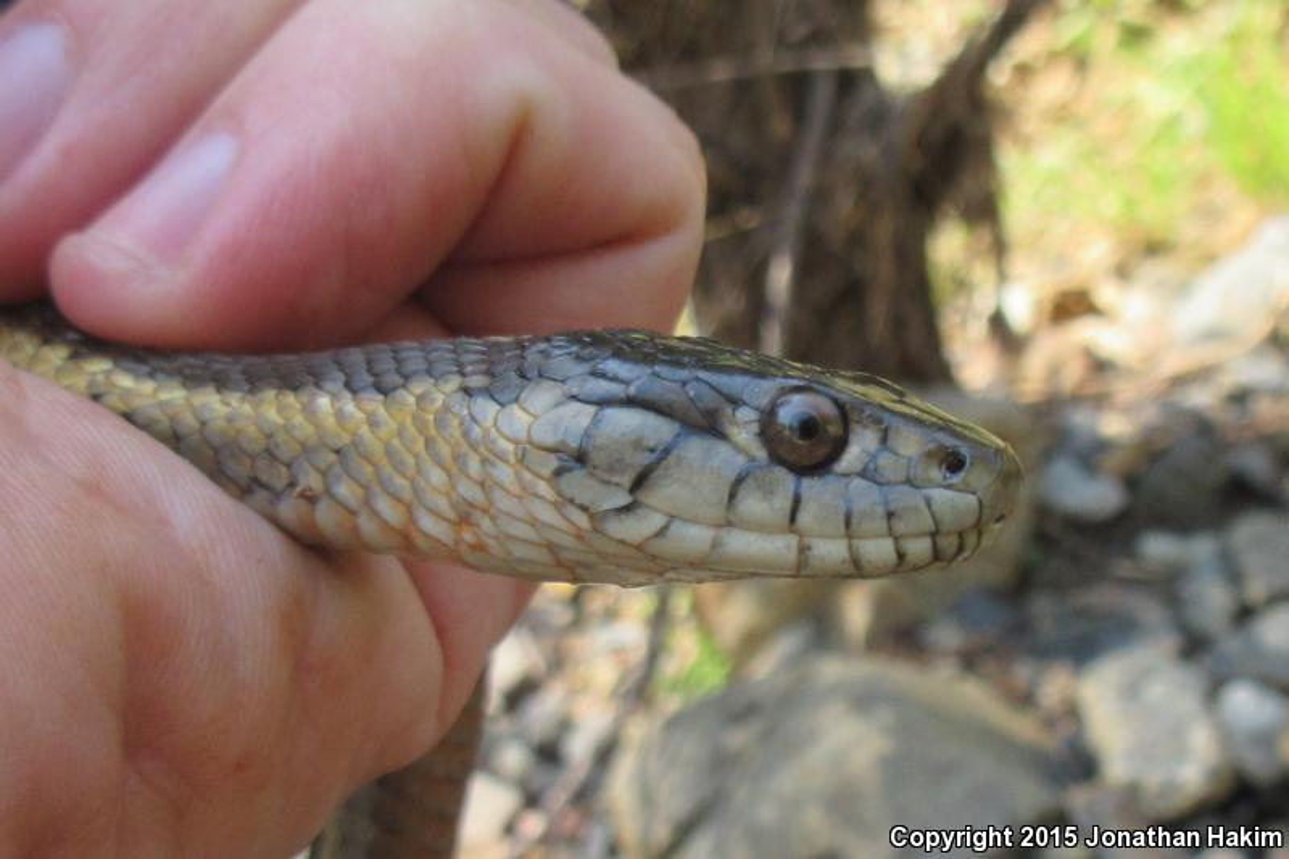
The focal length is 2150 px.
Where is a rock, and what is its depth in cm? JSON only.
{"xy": [832, 764], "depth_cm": 75.1}
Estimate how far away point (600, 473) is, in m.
0.434
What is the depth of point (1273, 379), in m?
1.023
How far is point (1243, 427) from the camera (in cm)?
98.6
